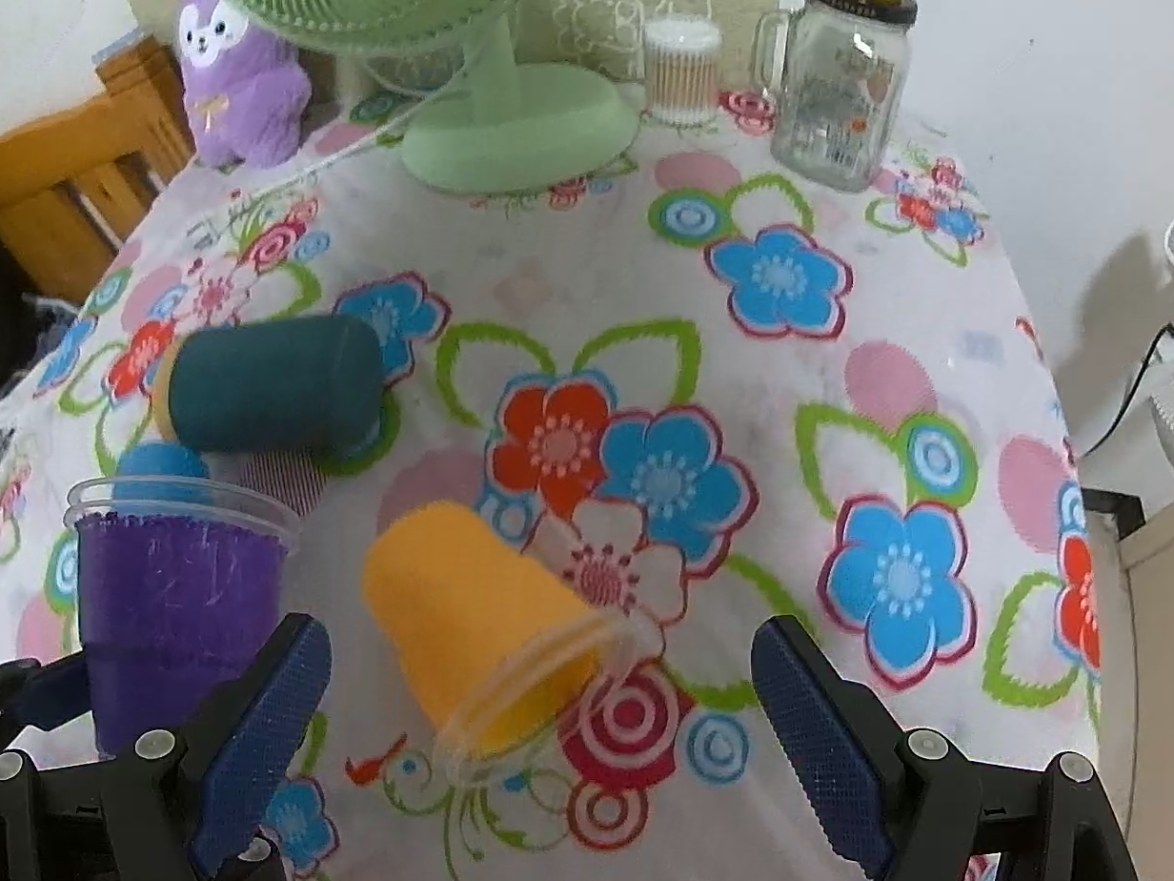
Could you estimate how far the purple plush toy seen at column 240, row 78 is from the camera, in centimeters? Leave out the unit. 35.8
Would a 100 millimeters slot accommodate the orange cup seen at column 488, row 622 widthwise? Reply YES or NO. YES
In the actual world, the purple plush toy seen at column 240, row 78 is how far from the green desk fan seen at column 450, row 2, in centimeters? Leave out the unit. 25.6
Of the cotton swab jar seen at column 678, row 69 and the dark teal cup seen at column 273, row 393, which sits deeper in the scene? cotton swab jar
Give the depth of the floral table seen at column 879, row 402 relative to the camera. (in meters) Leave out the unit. 0.254
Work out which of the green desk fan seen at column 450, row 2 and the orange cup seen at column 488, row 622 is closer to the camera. orange cup
